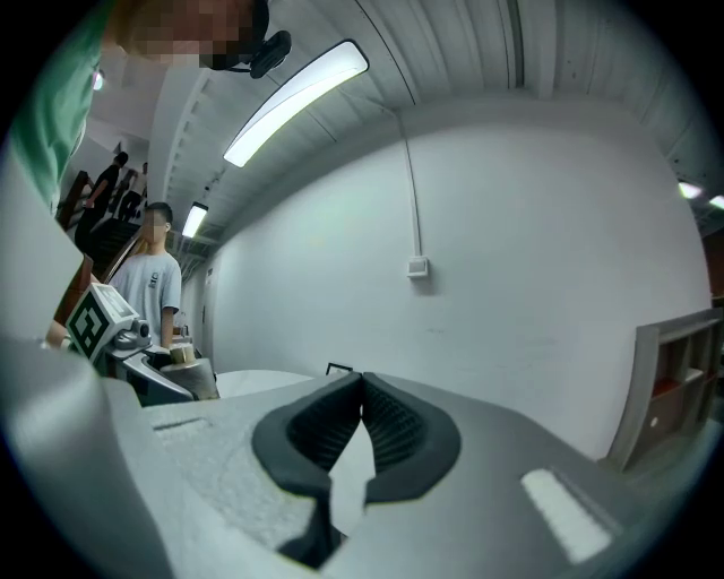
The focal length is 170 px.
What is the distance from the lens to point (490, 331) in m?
0.554

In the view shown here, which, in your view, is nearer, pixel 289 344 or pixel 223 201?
pixel 289 344

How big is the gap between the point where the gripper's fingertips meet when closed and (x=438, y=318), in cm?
64.5

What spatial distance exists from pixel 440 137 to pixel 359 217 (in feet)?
2.298

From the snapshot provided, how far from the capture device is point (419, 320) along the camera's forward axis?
70.3 centimetres

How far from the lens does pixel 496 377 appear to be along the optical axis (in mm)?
511

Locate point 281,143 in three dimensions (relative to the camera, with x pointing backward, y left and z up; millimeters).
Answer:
(-1235, 773, 1385)

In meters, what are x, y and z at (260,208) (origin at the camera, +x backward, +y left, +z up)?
(-1.758, 1.218, 0.962)

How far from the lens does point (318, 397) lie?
0.070 m

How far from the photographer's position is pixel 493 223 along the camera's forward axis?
591 millimetres

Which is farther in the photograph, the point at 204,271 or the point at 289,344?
the point at 204,271

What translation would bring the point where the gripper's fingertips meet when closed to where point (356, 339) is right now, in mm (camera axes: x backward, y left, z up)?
(-737, 22, -205)

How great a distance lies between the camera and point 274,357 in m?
1.186

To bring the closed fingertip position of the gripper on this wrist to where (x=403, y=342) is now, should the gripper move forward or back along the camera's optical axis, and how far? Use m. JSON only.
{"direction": "forward", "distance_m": 0.615}

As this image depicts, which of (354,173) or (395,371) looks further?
(354,173)

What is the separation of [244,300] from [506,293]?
6.810 feet

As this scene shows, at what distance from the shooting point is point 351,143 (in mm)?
1130

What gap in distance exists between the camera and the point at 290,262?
1231 millimetres

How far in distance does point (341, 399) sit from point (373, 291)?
0.755 metres

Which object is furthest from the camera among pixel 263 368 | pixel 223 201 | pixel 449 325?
pixel 223 201

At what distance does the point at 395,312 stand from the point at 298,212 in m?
1.141

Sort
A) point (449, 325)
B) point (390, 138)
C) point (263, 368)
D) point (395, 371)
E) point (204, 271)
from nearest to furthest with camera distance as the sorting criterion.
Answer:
1. point (449, 325)
2. point (395, 371)
3. point (390, 138)
4. point (263, 368)
5. point (204, 271)

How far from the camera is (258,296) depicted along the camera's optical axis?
1.429 m

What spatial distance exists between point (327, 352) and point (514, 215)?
113.8cm

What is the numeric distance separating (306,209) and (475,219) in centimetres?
116.3

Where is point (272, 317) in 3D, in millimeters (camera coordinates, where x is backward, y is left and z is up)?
(-1263, 724, -226)

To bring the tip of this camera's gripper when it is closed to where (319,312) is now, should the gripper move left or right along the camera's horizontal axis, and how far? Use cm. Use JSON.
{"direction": "left", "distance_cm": 25.1}
